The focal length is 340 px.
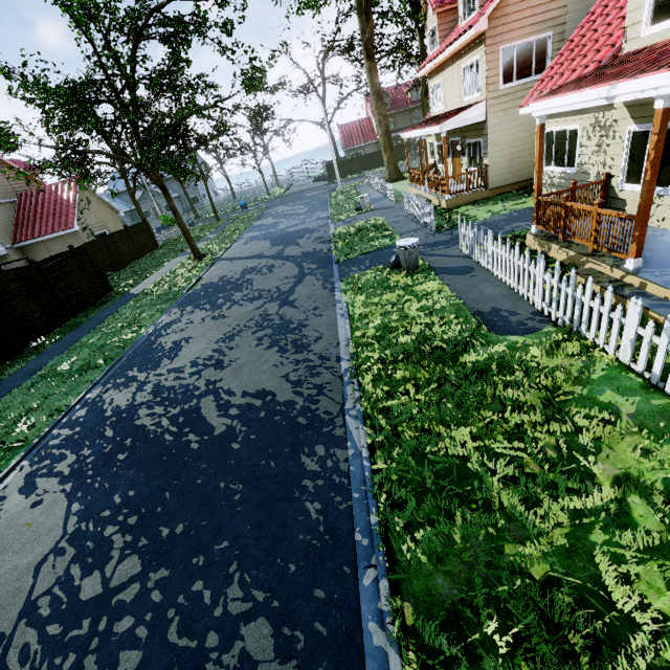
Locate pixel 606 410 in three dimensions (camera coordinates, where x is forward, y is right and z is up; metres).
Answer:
(4.36, 3.54, -0.99)

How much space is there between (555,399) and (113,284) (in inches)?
844

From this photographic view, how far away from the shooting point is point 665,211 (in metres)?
7.36

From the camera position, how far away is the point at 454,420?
494 cm

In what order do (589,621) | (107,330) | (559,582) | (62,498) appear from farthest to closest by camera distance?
1. (107,330)
2. (62,498)
3. (559,582)
4. (589,621)

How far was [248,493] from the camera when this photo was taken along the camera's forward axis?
15.6 feet

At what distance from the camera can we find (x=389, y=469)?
4.48 metres

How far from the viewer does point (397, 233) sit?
14445 mm

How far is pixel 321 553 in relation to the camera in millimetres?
3824

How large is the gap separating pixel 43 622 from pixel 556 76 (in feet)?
56.6

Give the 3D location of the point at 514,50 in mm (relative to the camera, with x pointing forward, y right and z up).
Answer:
(13070, 7005, 11089)

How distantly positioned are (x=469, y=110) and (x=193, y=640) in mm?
17753

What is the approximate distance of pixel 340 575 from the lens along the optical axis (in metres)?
3.59

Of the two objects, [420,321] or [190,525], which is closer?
[190,525]

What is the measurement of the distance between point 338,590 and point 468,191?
1649cm

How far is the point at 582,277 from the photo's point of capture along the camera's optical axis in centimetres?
692

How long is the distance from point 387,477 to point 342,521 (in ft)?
2.72

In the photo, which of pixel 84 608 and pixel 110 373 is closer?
pixel 84 608

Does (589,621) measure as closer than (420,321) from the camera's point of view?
Yes

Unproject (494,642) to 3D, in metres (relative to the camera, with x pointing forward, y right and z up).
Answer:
(2.88, 1.37, -2.65)

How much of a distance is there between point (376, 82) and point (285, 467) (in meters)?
30.6

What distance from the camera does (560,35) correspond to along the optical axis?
12867 mm

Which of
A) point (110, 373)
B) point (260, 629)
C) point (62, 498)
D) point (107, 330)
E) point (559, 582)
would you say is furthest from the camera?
point (107, 330)
